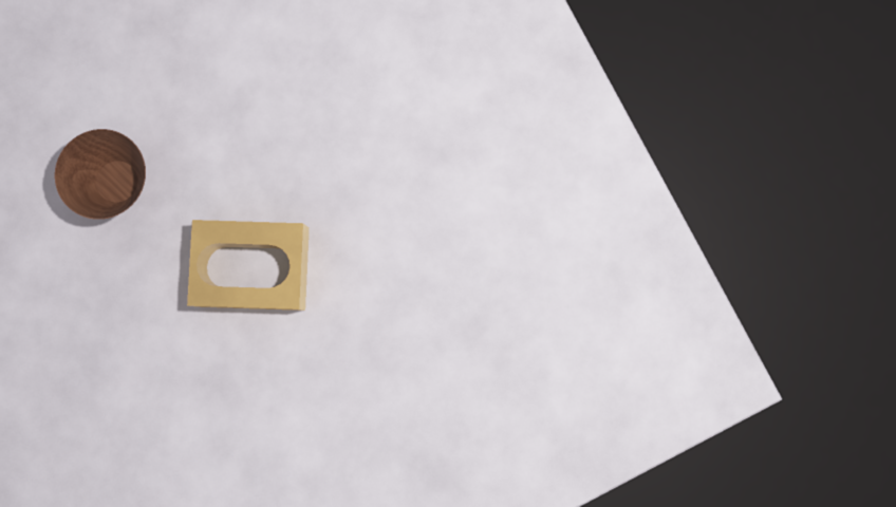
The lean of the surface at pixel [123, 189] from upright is 90 deg.
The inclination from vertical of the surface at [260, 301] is 90 deg.
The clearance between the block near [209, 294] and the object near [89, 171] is 52 millimetres.
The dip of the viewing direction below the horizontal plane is 85 deg.
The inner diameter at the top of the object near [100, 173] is 84 millimetres.
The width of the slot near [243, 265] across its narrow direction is 41 millimetres.
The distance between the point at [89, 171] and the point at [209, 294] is 177 millimetres.
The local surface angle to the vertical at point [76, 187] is 27 deg.
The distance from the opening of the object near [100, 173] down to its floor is 43 millimetres.
